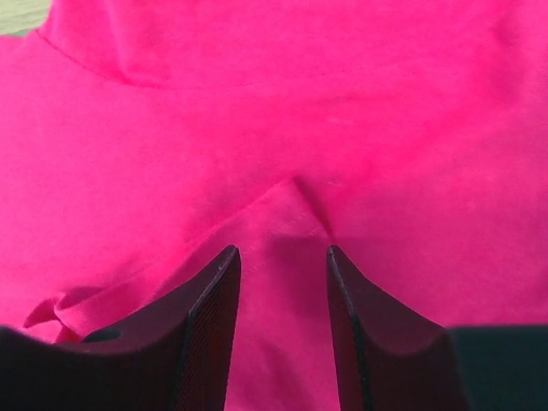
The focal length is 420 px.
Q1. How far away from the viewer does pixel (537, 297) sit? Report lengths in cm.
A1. Maybe 14.2 cm.

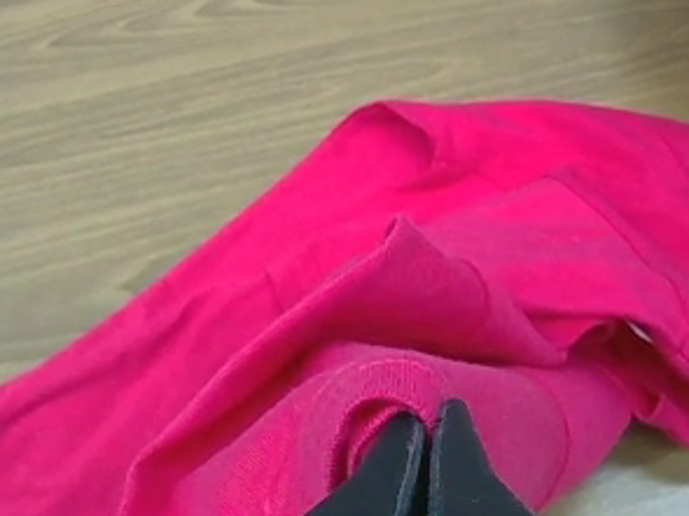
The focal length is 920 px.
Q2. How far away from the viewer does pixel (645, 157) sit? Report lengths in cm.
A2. Maybe 44.8 cm.

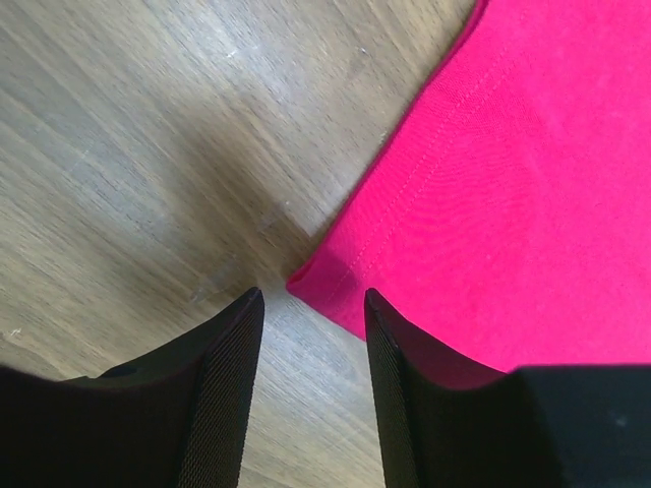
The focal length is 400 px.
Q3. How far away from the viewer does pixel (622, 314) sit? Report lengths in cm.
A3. Maybe 20.9 cm.

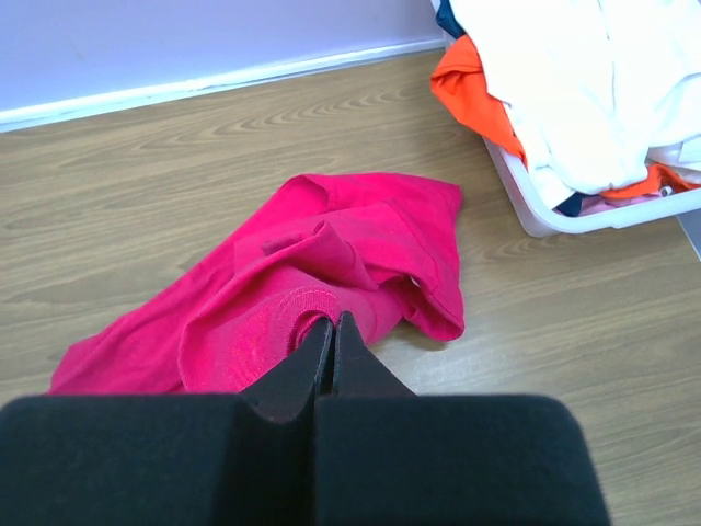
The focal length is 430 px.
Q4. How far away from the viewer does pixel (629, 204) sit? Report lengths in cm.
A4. Maybe 44.1 cm.

